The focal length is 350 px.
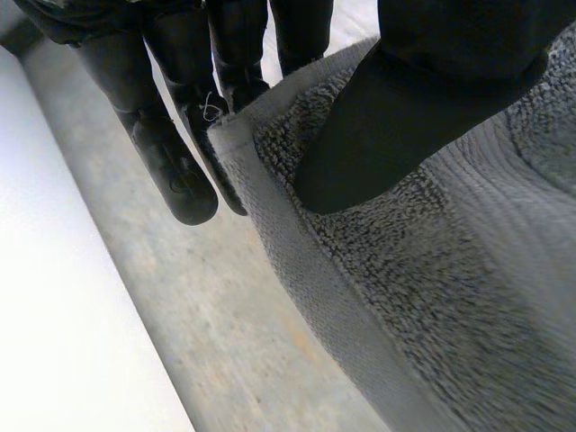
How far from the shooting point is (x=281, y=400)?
533mm

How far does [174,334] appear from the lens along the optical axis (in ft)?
2.033

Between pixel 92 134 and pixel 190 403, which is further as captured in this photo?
pixel 92 134

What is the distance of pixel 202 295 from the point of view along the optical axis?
62.2 cm

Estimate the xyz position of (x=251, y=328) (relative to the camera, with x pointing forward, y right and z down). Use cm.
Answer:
(57.9, -6.1, 17.9)

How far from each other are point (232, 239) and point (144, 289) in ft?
0.650

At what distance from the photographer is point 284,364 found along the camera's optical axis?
54.8 cm

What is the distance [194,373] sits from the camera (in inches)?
23.25

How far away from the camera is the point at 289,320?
56.3cm

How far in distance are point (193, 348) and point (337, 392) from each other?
251 millimetres

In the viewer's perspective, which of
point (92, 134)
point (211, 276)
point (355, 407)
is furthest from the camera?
point (92, 134)

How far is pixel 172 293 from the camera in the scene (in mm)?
641

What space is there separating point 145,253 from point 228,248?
177 mm

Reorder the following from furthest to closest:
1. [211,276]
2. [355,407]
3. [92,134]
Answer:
1. [92,134]
2. [211,276]
3. [355,407]

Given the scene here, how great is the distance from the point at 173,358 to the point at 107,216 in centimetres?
32.7

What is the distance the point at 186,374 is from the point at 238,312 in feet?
0.459

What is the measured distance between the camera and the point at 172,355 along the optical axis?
612 mm

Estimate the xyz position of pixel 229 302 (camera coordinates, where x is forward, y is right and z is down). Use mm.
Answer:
(603, -100, 143)

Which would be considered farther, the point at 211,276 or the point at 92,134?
the point at 92,134

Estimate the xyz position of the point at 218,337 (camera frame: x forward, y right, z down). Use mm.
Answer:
(594, -119, 200)

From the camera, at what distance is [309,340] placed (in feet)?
1.792

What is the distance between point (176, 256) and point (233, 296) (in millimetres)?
141
